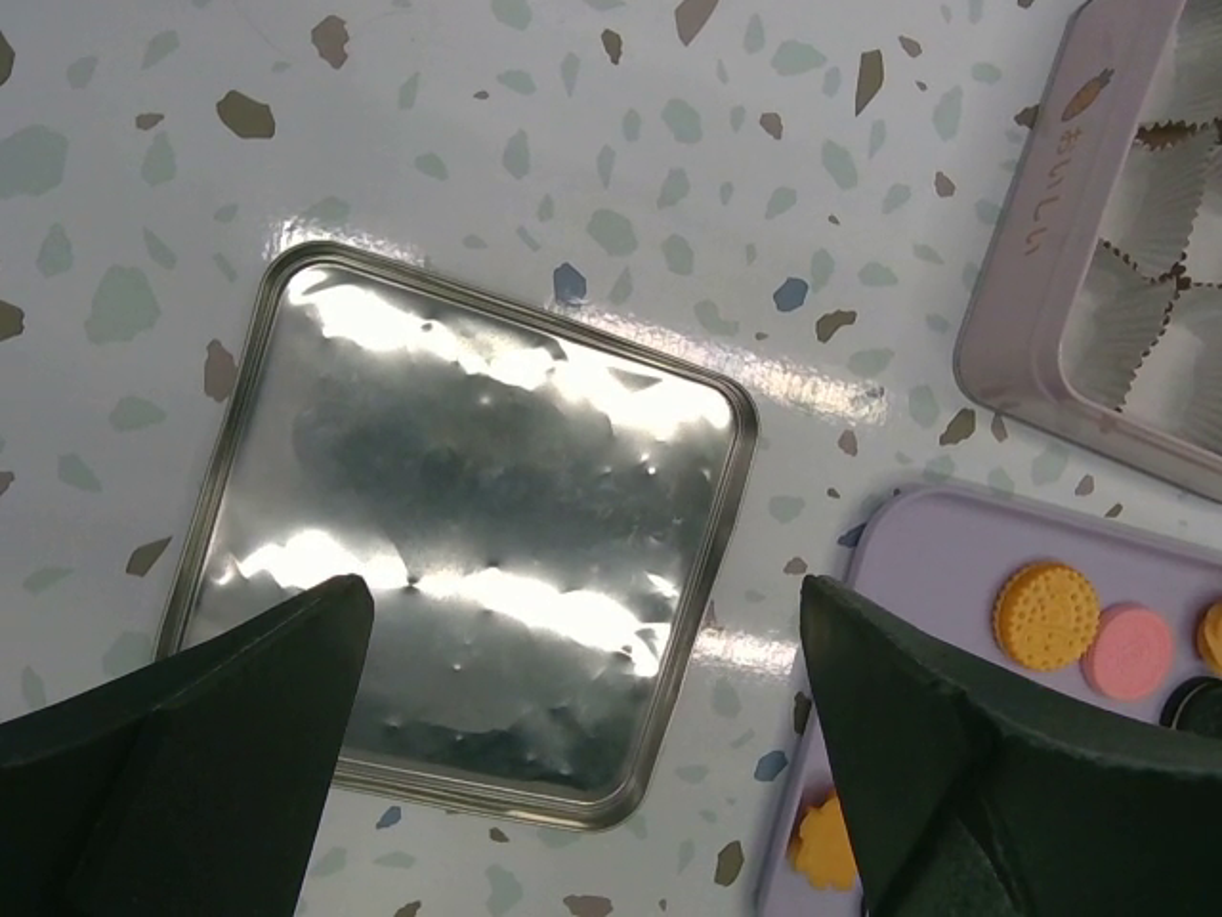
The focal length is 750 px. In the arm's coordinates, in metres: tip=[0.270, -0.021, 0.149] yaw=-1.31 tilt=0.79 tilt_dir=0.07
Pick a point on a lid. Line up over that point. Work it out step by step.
Lid: pixel (461, 516)
Spot straight below the gripper: (528, 504)
Offset right in the image ≈ -0.025 m
Offset up in the image ≈ -0.004 m
Image right, in the arm's axes = (cos(yaw), sin(yaw)) = (cos(-1.31), sin(-1.31)) = (0.258, -0.966)
Image up, in the arm's axes = (-sin(yaw), cos(yaw)) = (0.966, 0.258)
Move = offset right * image right + offset up * image up = -0.025 * (0.258, -0.966) + (-0.004) * (0.966, 0.258) = (-0.010, 0.023) m
Target = tip + move = (0.270, -0.021) + (-0.010, 0.023) = (0.260, 0.002) m
Distance to move = sqrt((-0.010)^2 + 0.023^2) = 0.025 m
Lined up already (within 0.02 m)? 0.025 >= 0.02, so no
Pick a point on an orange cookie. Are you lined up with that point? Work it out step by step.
Orange cookie: pixel (1045, 614)
Spot straight below the gripper: (528, 504)
Offset right in the image ≈ 0.221 m
Offset up in the image ≈ -0.051 m
Image right, in the arm's axes = (cos(yaw), sin(yaw)) = (cos(-1.31), sin(-1.31)) = (0.258, -0.966)
Image up, in the arm's axes = (-sin(yaw), cos(yaw)) = (0.966, 0.258)
Move = offset right * image right + offset up * image up = 0.221 * (0.258, -0.966) + (-0.051) * (0.966, 0.258) = (0.008, -0.227) m
Target = tip + move = (0.270, -0.021) + (0.008, -0.227) = (0.278, -0.248) m
Distance to move = sqrt(0.008^2 + (-0.227)^2) = 0.227 m
Lined up (within 0.02 m)? 0.227 >= 0.02, so no
